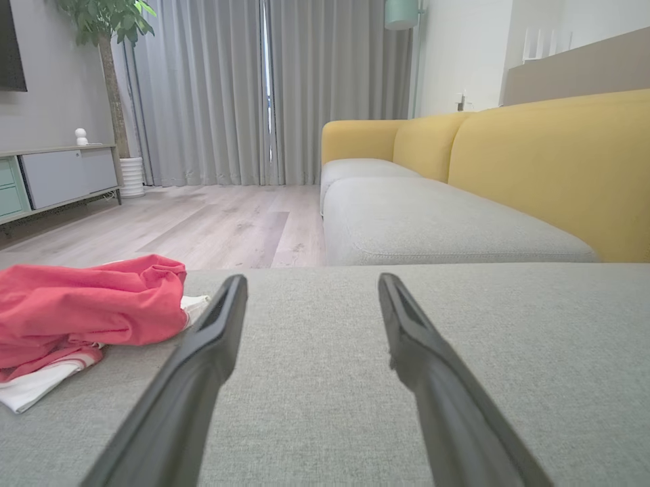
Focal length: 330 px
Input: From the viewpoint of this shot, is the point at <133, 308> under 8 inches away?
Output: No.
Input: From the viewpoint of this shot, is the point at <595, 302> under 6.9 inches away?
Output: No.
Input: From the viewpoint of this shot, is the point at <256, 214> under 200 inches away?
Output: Yes.
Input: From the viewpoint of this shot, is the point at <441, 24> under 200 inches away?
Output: Yes.
